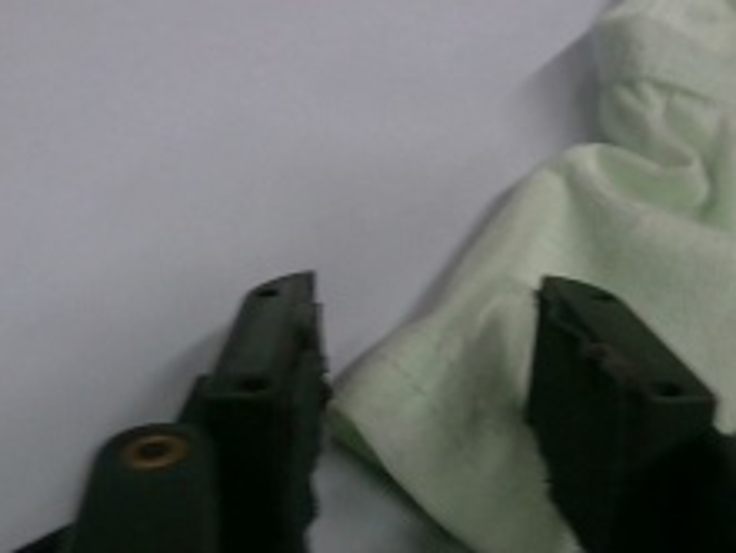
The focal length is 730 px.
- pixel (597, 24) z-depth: 15.0 centimetres
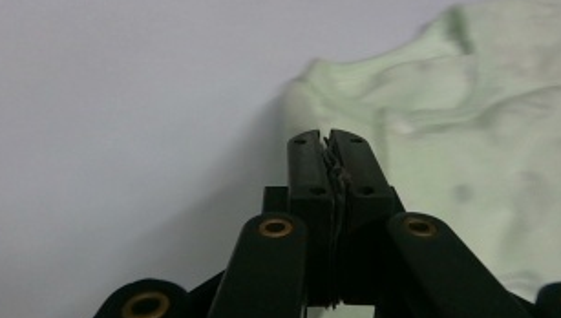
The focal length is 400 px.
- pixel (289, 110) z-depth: 18.4 centimetres
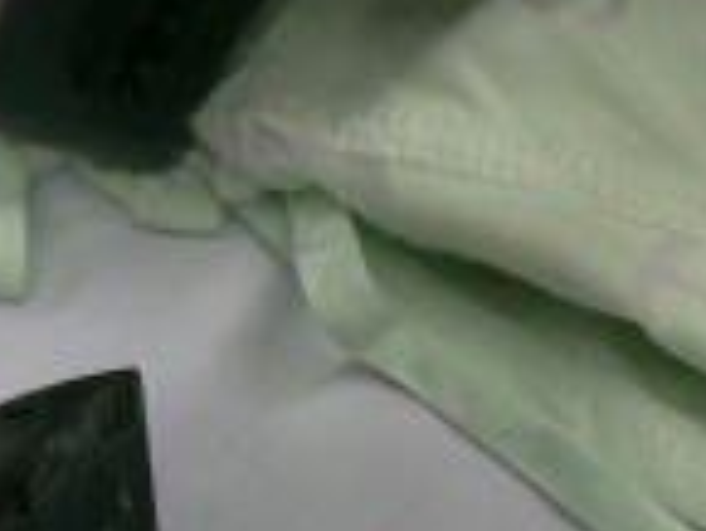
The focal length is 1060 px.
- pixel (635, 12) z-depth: 13.3 centimetres
